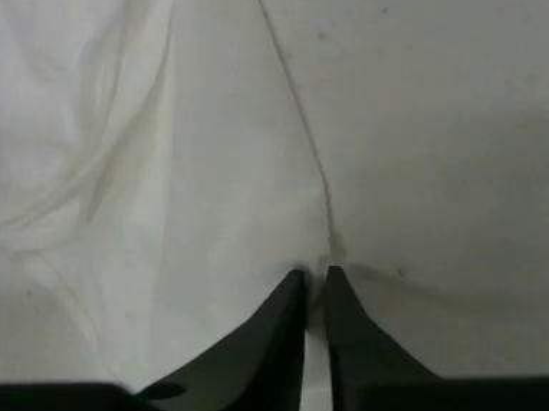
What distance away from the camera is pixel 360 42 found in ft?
0.45

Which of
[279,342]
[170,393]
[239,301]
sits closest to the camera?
[170,393]

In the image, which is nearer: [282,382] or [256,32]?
[282,382]

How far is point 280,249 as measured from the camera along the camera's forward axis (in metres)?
0.17

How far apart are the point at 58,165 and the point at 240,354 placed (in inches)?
6.53

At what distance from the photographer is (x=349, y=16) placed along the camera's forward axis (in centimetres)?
13.8

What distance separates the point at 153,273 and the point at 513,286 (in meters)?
0.13

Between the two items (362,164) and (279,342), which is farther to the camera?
(362,164)

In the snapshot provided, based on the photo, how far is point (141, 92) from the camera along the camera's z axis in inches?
7.60

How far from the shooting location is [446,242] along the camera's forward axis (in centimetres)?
13.2

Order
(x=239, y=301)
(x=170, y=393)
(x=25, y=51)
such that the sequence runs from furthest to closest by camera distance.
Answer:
(x=25, y=51) > (x=239, y=301) > (x=170, y=393)

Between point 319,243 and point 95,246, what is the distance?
109 millimetres

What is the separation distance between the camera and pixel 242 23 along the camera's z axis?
16.0 centimetres

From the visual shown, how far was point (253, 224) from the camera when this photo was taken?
171mm

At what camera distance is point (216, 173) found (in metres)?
0.18

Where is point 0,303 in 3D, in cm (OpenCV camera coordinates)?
(-13.5, 4.9, 29.4)

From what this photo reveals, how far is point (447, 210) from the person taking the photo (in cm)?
13.0

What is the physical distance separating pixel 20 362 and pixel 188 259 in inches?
5.93

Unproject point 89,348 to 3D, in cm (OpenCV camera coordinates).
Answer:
(-7.8, 6.1, 24.7)

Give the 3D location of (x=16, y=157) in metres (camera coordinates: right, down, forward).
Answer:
(-0.110, -0.021, 0.254)

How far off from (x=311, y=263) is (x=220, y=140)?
47 mm

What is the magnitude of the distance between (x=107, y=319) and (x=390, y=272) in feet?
0.44

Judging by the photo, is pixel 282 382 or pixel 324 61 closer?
pixel 282 382
